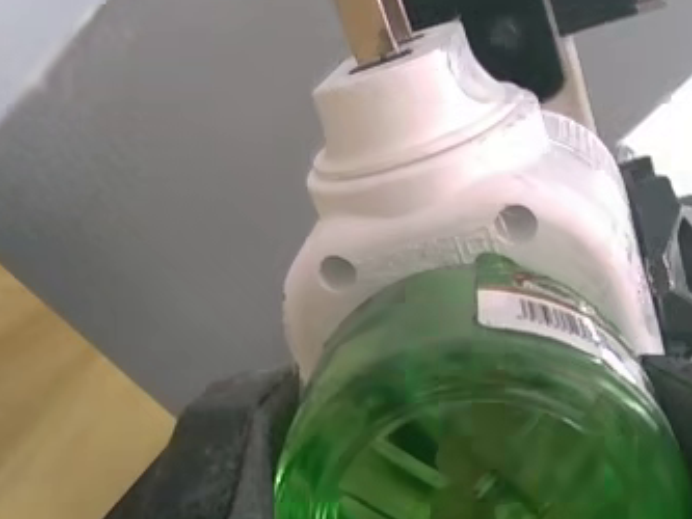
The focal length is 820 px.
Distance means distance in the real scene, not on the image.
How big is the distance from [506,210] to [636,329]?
0.024 m

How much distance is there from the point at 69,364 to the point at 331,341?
439 mm

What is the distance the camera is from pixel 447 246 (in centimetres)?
11.0

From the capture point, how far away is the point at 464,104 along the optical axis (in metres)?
0.106

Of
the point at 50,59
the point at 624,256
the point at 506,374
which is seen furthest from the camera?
the point at 50,59

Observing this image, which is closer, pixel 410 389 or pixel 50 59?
pixel 410 389

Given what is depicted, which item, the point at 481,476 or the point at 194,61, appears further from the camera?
the point at 194,61

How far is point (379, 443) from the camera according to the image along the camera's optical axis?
78mm

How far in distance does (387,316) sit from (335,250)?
22mm

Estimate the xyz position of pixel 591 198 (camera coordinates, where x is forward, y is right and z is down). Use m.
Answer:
(0.109, 0.033, -0.008)

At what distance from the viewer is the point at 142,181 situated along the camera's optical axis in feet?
2.310

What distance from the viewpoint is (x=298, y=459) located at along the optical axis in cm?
8.0

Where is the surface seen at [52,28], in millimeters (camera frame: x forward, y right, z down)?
(622, -210, -166)

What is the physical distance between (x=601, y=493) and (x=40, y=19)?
1.947 feet

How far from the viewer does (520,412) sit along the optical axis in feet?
0.247

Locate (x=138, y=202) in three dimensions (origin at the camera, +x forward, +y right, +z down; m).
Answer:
(0.711, -0.174, -0.047)

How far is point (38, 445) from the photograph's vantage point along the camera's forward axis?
16.68 inches

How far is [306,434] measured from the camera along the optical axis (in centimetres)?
8.0

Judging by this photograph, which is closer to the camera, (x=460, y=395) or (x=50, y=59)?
(x=460, y=395)

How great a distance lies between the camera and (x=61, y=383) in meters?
0.477

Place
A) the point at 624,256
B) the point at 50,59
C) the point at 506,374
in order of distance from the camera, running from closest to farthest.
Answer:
the point at 506,374 < the point at 624,256 < the point at 50,59

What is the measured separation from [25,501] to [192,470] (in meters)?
0.355

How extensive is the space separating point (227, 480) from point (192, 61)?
2.074 ft
